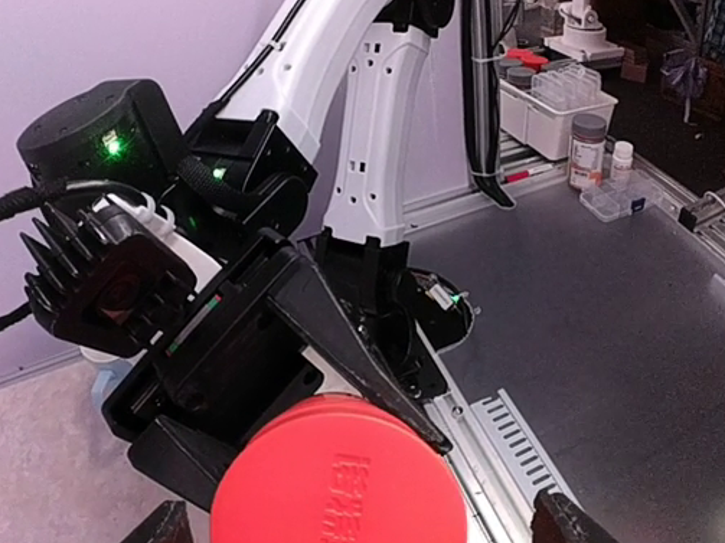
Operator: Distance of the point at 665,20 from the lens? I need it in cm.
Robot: 305.3
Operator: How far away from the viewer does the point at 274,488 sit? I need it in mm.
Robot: 87
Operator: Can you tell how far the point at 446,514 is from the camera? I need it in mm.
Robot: 87
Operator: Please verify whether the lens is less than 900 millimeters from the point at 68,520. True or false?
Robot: true
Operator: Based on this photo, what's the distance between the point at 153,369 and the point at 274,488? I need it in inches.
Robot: 4.4
